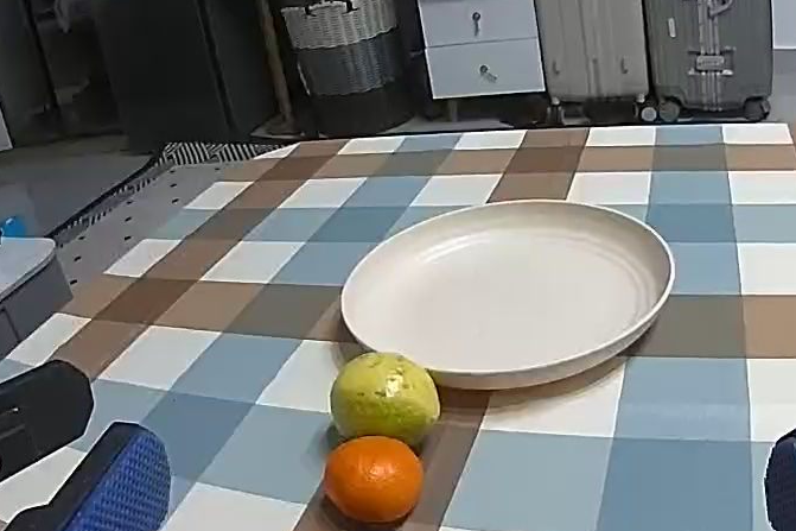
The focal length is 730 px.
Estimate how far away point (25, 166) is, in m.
2.785
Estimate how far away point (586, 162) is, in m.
0.643
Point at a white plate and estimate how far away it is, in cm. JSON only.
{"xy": [502, 296], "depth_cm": 45.2}
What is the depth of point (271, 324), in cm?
46.9
